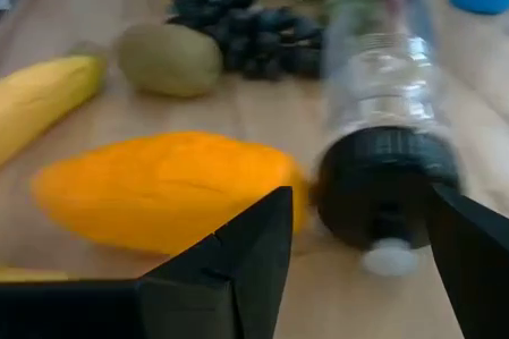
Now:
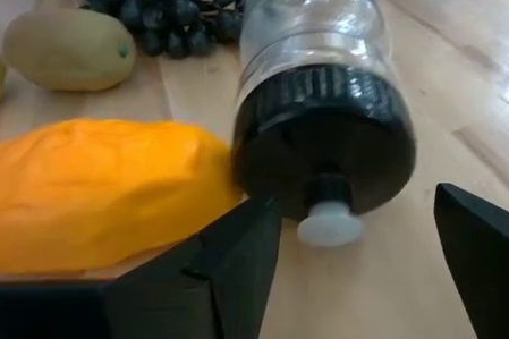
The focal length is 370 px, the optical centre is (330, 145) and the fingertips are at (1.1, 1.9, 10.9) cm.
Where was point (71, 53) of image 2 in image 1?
[172, 65]
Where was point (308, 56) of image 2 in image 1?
[387, 117]
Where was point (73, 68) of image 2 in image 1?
[169, 78]
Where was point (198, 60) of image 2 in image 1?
[270, 84]
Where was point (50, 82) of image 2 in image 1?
[146, 84]
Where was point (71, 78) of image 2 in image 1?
[166, 85]
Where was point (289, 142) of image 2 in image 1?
[367, 187]
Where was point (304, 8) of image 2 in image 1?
[384, 73]
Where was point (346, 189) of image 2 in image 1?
[405, 229]
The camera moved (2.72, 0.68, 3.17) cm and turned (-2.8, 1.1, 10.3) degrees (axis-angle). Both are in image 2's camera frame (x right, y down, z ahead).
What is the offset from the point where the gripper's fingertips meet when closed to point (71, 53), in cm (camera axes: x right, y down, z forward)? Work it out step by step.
Same point in image 1: (172, 65)
Lens distortion: small
Corrected for the turn = (172, 65) rotated by (2.8, -1.1, -10.3) degrees = (148, 76)
Shift in x = 148 - 71 = 77 px
Pixels from centre = 148 - 330 = -182 px
Depth = (focal length · move right - pixels from centre · move ahead) / shift = (370 · 2.72 - (-182) · 3.17) / 77 = (1006.4 - (-576.94)) / 77 = 1583.34 / 77 = 20.6 cm
Right of the camera ≈ -14.6 cm
Down from the camera ≈ -5.2 cm
Offset = (right, down, depth) - fingertips = (-14.6, -5.2, 20.6) - (1.1, 1.9, 10.9) = (-15.7, -7.1, 9.7) cm
Between the fingers? no
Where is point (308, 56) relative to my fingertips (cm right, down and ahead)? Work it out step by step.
Same point in image 1: (387, 117)
Lens distortion: small
Corrected for the turn = (387, 117) rotated by (2.8, -1.1, -10.3) degrees = (373, 90)
Shift in x = 373 - 308 = 65 px
Pixels from centre = 373 - 330 = 43 px
Depth = (focal length · move right - pixels from centre · move ahead) / shift = (370 · 2.72 - 43 · 3.17) / 65 = (1006.4 - 136.31) / 65 = 870.09 / 65 = 13.4 cm
Right of the camera = (x - centre x) · depth / focal length = (308 - 330) · 13.4 / 370 = -0.8 cm
Down from the camera = (y - centre y) · depth / focal length = (56 - 145) · 13.4 / 370 = -3.2 cm
Offset = (right, down, depth) - fingertips = (-0.8, -3.2, 13.4) - (1.1, 1.9, 10.9) = (-1.9, -5.1, 2.5) cm
Between the fingers? no
